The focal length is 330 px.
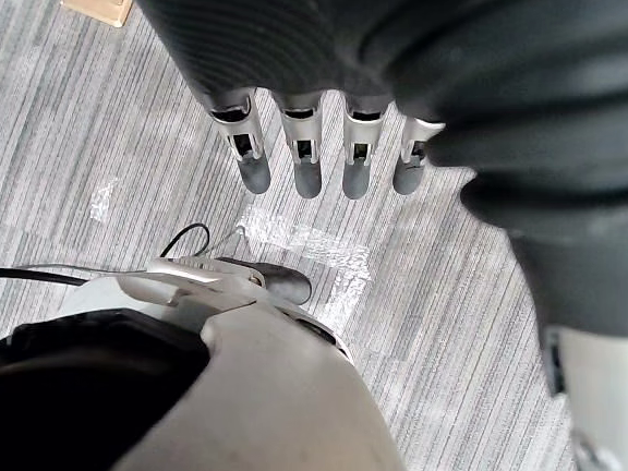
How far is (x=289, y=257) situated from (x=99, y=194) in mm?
356

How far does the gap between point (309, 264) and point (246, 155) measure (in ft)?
1.48

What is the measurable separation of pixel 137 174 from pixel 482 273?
2.130ft

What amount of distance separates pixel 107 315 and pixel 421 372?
1.986 feet

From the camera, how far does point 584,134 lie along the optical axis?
38 mm

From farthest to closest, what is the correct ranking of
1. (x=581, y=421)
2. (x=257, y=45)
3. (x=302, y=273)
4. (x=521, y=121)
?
(x=302, y=273)
(x=581, y=421)
(x=257, y=45)
(x=521, y=121)

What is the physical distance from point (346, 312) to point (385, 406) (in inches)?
7.68

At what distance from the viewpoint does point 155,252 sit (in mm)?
607

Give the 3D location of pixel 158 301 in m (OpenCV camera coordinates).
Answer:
(-0.063, 0.027, 0.136)

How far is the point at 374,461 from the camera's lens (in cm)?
10.0

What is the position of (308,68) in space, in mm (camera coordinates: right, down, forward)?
(-1, -35, 70)

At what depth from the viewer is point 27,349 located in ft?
0.31

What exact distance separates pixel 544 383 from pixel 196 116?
826 mm

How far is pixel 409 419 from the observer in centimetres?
60.5

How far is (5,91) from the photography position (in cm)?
58.8

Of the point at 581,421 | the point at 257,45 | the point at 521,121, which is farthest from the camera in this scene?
the point at 581,421

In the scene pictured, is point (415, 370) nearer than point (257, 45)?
No

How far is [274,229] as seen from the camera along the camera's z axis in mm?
589

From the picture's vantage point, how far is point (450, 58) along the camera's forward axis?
43 millimetres

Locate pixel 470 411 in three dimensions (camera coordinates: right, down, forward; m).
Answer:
(0.302, 0.340, 0.611)

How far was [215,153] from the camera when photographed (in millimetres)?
604

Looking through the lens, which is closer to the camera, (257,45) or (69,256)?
(257,45)

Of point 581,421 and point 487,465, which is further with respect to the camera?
point 487,465
